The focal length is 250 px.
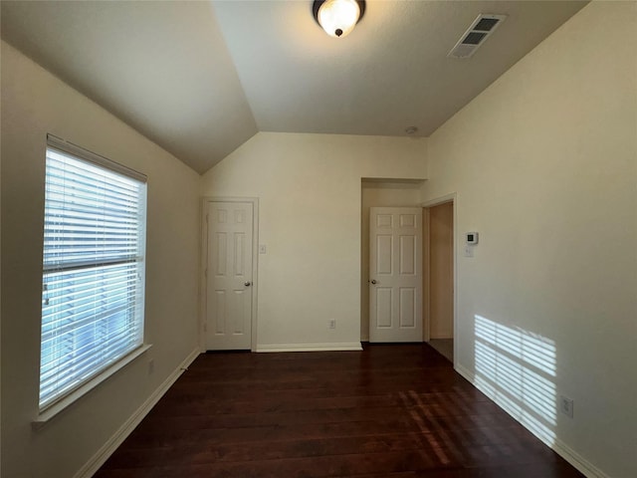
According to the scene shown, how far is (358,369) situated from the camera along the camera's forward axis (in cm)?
281

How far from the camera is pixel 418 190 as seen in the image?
12.3 ft

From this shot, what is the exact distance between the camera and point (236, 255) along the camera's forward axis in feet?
10.9

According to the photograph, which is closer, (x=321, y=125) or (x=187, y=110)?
(x=187, y=110)

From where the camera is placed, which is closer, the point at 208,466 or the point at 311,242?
the point at 208,466

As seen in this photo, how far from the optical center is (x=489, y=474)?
1.55 m

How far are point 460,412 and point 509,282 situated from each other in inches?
46.7

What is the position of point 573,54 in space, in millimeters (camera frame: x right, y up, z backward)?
(1645, 1190, -1599)

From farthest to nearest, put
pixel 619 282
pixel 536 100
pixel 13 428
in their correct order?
pixel 536 100, pixel 619 282, pixel 13 428

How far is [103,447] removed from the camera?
1.62 meters

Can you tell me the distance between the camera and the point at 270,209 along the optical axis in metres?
3.34

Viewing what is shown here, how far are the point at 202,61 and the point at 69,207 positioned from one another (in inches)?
51.5

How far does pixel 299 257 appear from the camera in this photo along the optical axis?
3.36 metres

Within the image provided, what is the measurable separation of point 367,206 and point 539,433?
2841 millimetres

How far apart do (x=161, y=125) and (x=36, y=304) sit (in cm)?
155

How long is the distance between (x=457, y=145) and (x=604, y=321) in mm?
2067

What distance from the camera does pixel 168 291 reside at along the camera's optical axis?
250 cm

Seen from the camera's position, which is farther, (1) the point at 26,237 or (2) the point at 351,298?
(2) the point at 351,298

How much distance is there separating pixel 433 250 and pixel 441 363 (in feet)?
5.15

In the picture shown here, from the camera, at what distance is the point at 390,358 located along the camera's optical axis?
3104 mm

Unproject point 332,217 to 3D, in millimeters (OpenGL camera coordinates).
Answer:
(197, 293, -3395)

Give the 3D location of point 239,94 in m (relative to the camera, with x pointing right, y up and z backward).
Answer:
(-0.76, 1.39, -2.37)

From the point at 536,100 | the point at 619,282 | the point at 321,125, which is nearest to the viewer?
the point at 619,282
